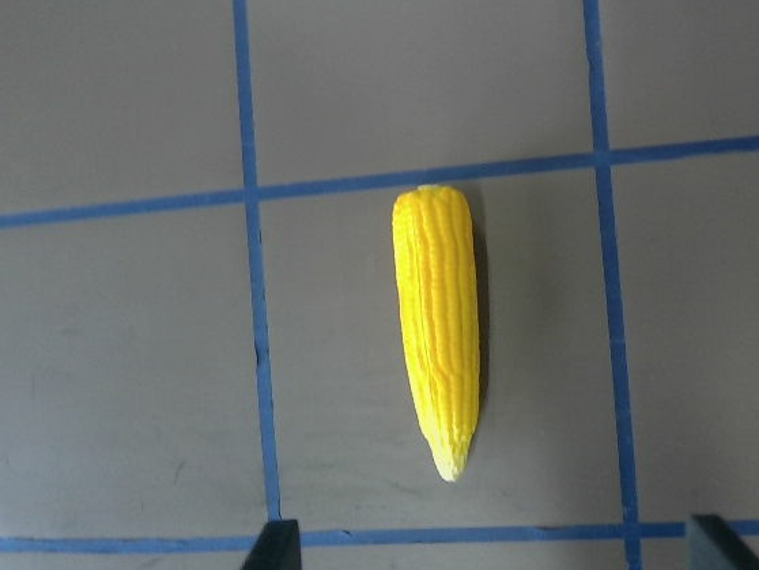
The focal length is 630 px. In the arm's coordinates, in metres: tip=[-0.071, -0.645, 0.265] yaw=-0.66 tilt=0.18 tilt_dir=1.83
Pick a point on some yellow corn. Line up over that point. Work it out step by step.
Yellow corn: at (433, 249)
Where the gripper would land: (513, 392)
Gap right in the image ≈ -0.047 m
Gap up in the image ≈ 0.093 m
Image right, in the arm's axes = (cos(yaw), sin(yaw)) = (cos(-0.66), sin(-0.66)) = (0.790, -0.613)
Image up, in the arm's axes = (-sin(yaw), cos(yaw)) = (0.613, 0.790)
Move = gap right × image right + gap up × image up = -0.047 × (0.790, -0.613) + 0.093 × (0.613, 0.790) = (0.020, 0.102) m
Target = tip + move = (-0.071, -0.645) + (0.020, 0.102) = (-0.051, -0.543) m
Length of the move = √(0.020² + 0.102²) = 0.104 m
Lined up already (within 0.02 m)? 0.104 ≥ 0.02, so no
